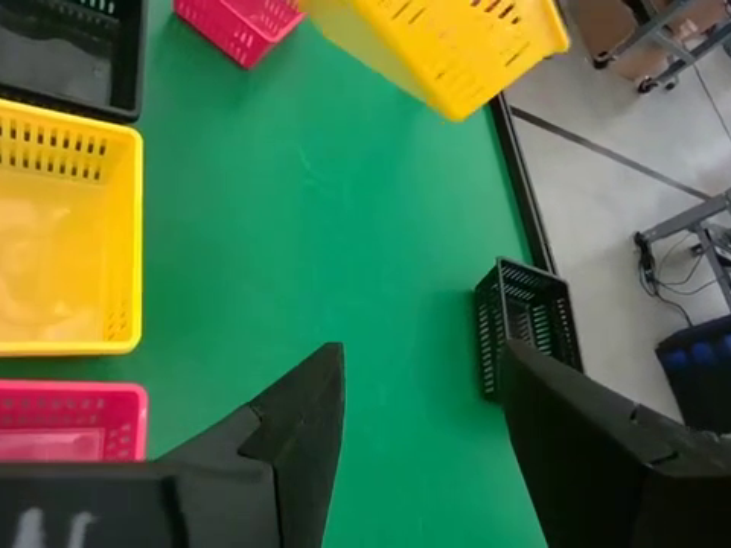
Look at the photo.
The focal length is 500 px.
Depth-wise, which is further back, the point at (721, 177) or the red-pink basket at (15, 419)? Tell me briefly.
The point at (721, 177) is deeper.
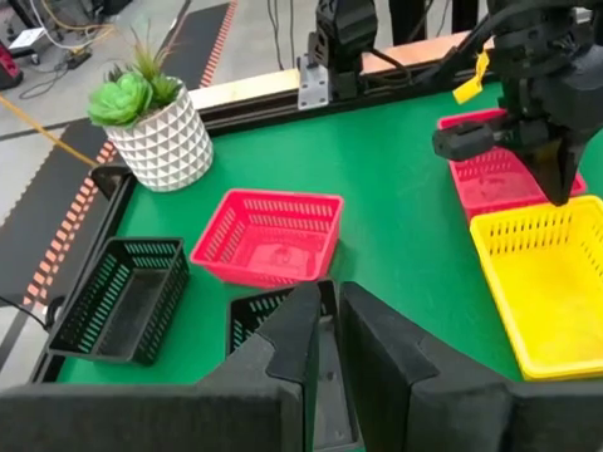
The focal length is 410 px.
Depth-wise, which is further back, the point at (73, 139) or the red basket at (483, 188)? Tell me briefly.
The point at (73, 139) is deeper.
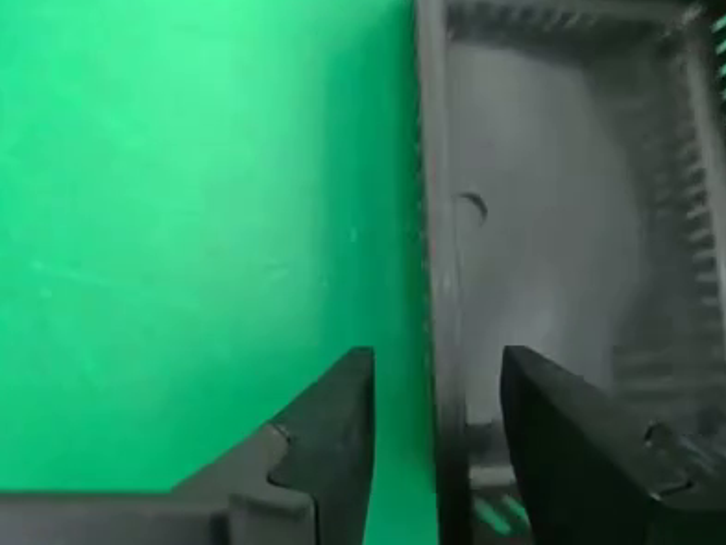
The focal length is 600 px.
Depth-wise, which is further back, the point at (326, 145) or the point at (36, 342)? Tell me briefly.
The point at (326, 145) is deeper.
